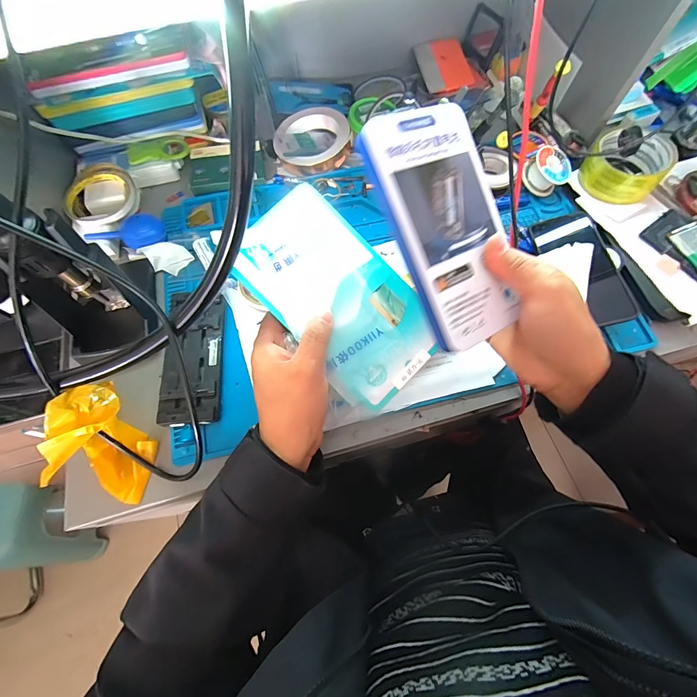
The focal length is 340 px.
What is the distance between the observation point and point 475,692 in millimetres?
198

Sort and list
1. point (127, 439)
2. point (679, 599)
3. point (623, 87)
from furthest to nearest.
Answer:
1. point (623, 87)
2. point (127, 439)
3. point (679, 599)

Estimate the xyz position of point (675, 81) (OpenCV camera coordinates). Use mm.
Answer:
(486, -397, 504)

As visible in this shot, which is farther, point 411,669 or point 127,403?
point 127,403

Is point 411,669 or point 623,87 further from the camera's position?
point 623,87

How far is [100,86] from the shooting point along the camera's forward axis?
0.41 m

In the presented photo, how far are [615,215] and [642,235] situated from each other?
41 mm

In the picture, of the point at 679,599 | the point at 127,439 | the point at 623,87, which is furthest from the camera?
the point at 623,87

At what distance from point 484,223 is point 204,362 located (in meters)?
0.30

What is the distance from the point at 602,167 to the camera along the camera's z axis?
0.42 meters

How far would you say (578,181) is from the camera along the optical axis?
45.3cm

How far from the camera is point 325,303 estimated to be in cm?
28.6

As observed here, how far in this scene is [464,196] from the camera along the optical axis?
25.6cm

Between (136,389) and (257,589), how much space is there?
26.0cm

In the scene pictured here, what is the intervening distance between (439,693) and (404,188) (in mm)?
316

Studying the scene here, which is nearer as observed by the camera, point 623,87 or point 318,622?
point 318,622

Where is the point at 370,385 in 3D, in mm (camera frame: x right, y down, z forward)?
(18, 31, 287)

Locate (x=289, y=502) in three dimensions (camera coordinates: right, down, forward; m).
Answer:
(-0.044, 0.116, 0.255)

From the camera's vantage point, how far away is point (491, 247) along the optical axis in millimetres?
252

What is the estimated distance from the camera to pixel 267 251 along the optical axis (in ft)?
0.93

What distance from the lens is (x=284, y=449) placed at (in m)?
0.26

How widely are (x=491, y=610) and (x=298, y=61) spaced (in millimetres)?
745

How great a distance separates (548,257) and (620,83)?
226 millimetres
